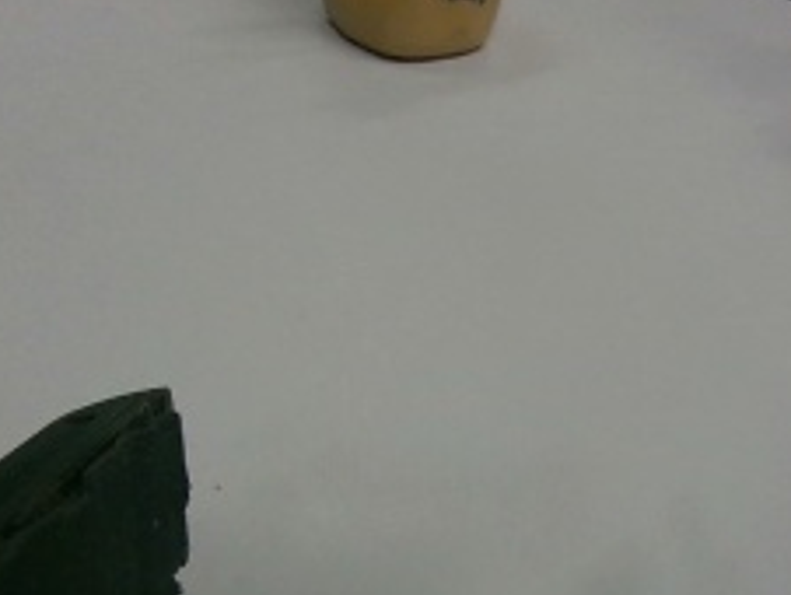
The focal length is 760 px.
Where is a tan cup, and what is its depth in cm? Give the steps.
Pixel: (411, 19)
Opposite edges: (330, 19), (491, 19)
Size in the image = 491 - 330 = 161 px
Actual size ≈ 7.4 cm
Depth = focal length × actual size / size in the image = 760 × 7.4 / 161 = 34.9 cm
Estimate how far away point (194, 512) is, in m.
0.157
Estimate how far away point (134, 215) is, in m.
0.223
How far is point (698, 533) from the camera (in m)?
0.183
